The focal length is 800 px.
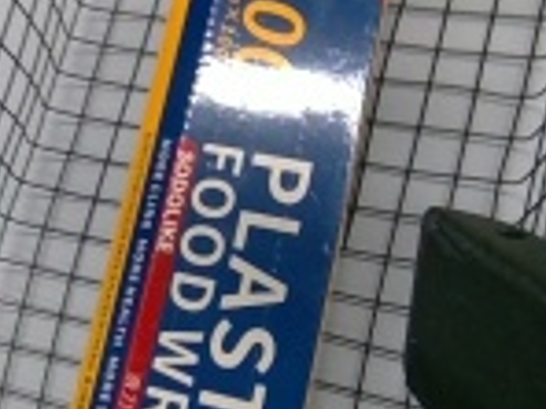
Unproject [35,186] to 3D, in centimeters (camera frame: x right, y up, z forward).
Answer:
(-7.8, 0.6, 25.7)

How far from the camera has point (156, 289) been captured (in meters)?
0.182

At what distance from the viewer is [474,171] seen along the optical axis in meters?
0.248

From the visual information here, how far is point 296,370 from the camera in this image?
0.586 ft

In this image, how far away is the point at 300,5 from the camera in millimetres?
199

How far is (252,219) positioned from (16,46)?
13.4cm

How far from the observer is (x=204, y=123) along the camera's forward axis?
192 mm

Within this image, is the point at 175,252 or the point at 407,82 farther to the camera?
the point at 407,82

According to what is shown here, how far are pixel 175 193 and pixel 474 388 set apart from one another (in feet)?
0.360

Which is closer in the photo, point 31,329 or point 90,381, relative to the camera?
point 90,381

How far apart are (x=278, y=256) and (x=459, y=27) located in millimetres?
111

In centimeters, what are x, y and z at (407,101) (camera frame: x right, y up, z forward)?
(3.8, 3.1, 25.4)

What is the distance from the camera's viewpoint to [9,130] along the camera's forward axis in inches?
10.31

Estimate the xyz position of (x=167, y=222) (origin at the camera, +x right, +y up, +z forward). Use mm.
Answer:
(-25, -4, 186)

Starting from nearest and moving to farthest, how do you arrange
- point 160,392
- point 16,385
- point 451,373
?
point 451,373 < point 160,392 < point 16,385

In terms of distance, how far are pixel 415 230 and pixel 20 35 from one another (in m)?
0.147

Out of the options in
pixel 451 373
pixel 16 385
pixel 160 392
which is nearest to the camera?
pixel 451 373

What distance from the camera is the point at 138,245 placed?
7.30 inches

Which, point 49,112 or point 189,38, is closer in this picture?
point 189,38

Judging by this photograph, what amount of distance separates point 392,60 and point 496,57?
2.8 cm

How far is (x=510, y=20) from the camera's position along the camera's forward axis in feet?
0.848

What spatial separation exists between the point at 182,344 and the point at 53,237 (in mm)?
90

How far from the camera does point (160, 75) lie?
0.198 m
